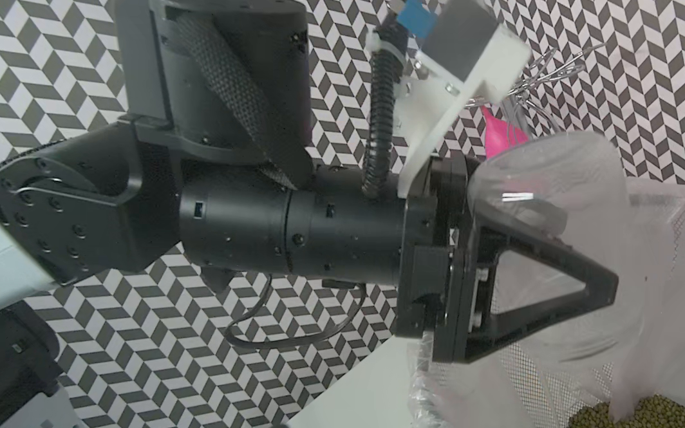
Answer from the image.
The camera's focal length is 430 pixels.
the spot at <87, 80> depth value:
0.697 m
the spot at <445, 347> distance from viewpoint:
0.187 m
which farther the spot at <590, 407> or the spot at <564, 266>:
The spot at <590, 407>
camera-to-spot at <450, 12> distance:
0.185 m
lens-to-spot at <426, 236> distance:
0.184 m
